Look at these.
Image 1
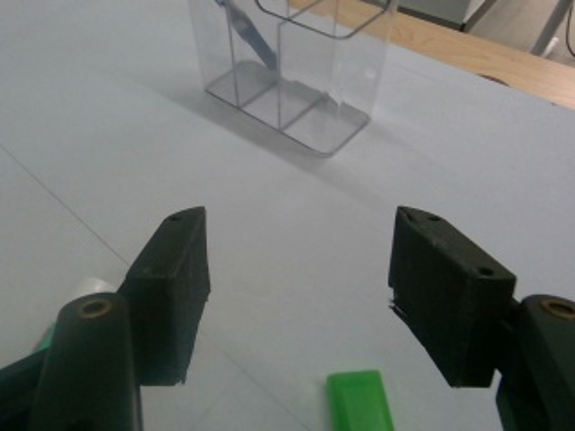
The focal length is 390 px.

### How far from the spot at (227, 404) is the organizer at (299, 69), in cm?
18.3 cm.

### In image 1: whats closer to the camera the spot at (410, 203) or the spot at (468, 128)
The spot at (410, 203).

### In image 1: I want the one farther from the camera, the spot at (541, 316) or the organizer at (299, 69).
The organizer at (299, 69).

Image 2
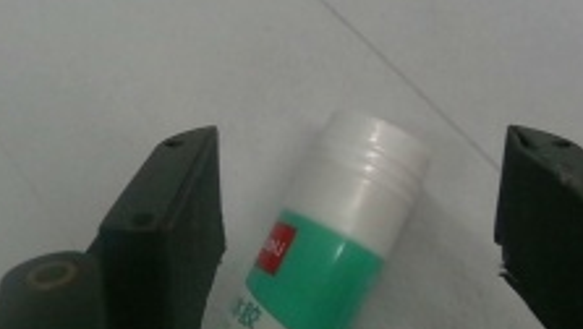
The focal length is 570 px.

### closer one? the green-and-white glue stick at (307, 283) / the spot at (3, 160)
The green-and-white glue stick at (307, 283).

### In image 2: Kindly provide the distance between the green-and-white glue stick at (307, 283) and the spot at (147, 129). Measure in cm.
6.6 cm.

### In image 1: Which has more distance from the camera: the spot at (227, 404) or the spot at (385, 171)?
The spot at (385, 171).

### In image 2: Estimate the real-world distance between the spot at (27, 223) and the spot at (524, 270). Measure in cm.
12.1 cm.

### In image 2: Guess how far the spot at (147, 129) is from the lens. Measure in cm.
15.2 cm.

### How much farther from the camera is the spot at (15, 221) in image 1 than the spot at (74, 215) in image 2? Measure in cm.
8.3 cm.

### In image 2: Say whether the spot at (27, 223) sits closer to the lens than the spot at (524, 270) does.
Nope.

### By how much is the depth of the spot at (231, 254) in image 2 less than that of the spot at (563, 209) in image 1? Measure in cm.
10.4 cm.

